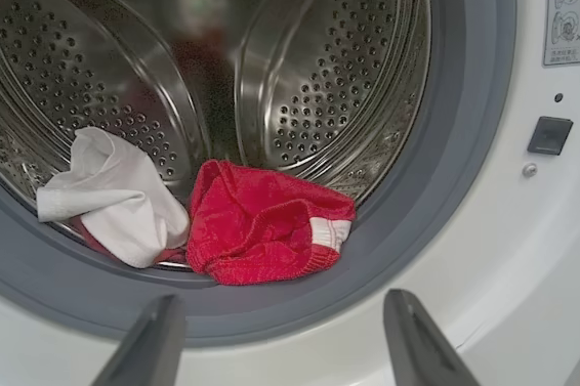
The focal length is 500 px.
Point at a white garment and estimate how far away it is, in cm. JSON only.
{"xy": [111, 190], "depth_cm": 35.7}
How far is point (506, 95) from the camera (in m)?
0.275
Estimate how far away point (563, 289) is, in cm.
33.9
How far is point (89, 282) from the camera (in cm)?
32.9
